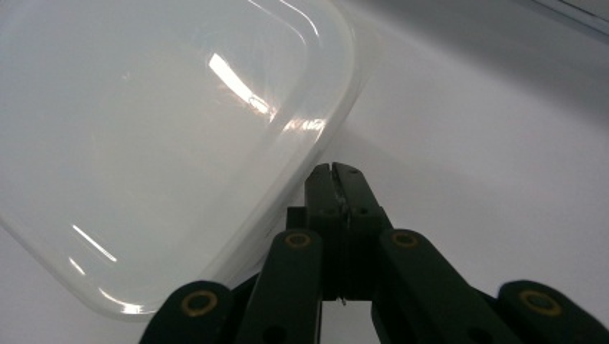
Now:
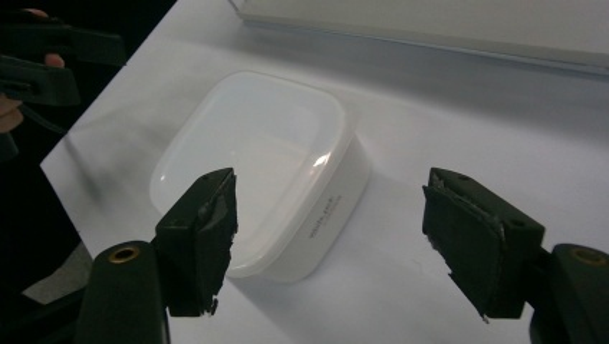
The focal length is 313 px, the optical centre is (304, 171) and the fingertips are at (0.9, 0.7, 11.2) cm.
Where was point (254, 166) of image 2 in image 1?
[173, 109]
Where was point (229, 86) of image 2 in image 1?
out of view
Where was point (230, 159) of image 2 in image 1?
[123, 87]
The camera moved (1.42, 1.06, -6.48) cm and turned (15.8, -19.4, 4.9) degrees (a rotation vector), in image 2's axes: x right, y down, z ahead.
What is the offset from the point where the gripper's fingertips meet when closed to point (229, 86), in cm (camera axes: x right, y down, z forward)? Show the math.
In image 1: out of view, so can't triangulate
Estimated depth ≈ 21.7 cm
Right of the camera = (x − centre x) × depth / focal length = (229 − 304) × 21.7 / 313 = -5.2 cm
Down from the camera = (y − centre y) × depth / focal length = (86 − 171) × 21.7 / 313 = -5.9 cm
Offset = (right, down, depth) − fingertips = (-5.2, -5.9, 21.7) − (0.9, 0.7, 11.2) = (-6.1, -6.6, 10.5) cm
Is that point where the fingertips would close? no
